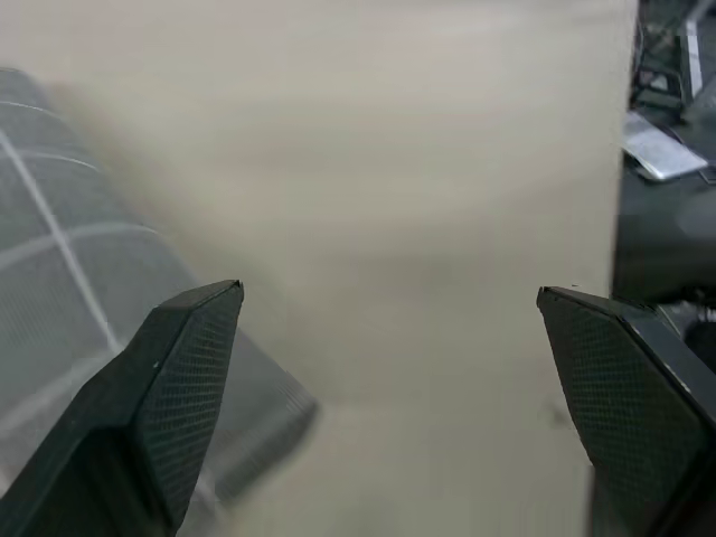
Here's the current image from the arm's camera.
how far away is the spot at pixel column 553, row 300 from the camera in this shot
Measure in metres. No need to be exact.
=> 0.10 metres
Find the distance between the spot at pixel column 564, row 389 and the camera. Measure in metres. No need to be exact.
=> 0.10 metres
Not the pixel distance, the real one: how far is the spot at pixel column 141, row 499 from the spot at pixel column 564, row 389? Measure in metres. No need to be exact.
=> 0.08 metres
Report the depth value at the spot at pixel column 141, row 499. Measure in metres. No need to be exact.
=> 0.06 metres
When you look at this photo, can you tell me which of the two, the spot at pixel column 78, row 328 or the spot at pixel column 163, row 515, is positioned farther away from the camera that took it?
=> the spot at pixel column 78, row 328
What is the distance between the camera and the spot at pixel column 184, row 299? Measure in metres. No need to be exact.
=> 0.09 metres
